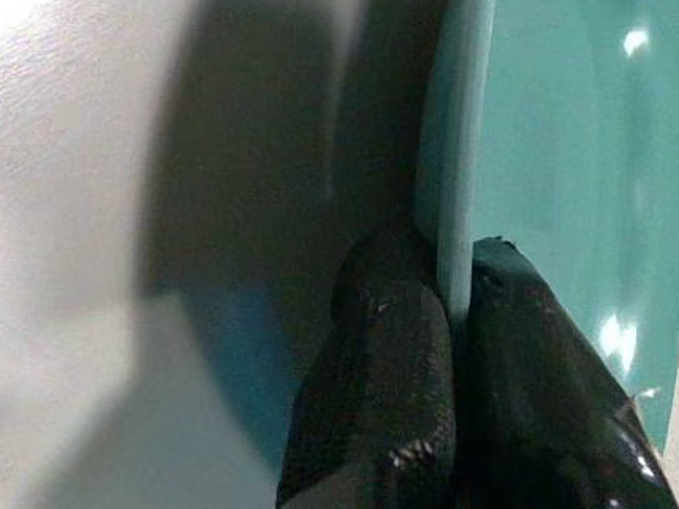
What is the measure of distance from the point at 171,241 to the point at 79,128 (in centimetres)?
2.0

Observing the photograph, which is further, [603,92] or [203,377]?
[603,92]

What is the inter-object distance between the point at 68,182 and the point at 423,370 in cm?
5.0

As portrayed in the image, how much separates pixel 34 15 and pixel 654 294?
8.28 inches

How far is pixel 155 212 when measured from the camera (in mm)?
91

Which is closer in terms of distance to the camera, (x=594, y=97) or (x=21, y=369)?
(x=21, y=369)

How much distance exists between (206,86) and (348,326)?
47mm

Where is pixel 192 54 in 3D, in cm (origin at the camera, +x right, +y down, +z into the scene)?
(-2.1, -2.9, 9.3)

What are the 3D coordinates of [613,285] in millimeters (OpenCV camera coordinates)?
(92, 10, 212)

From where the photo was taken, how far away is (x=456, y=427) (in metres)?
0.065

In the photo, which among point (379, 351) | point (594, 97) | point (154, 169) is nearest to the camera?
point (379, 351)

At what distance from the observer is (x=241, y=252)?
0.334ft

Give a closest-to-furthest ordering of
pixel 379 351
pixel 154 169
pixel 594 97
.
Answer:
1. pixel 379 351
2. pixel 154 169
3. pixel 594 97

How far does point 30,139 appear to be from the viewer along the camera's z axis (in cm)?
7.8

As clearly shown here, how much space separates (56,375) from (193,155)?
0.112 feet

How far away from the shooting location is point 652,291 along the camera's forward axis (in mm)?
221

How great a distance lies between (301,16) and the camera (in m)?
0.108

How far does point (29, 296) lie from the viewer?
80mm

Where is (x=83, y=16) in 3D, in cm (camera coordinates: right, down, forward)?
(-3.2, -3.0, 8.1)

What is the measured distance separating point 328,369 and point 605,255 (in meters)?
0.169

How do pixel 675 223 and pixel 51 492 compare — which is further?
pixel 675 223

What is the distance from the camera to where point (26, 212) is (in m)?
0.079

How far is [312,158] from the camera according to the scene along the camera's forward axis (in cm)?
11.1
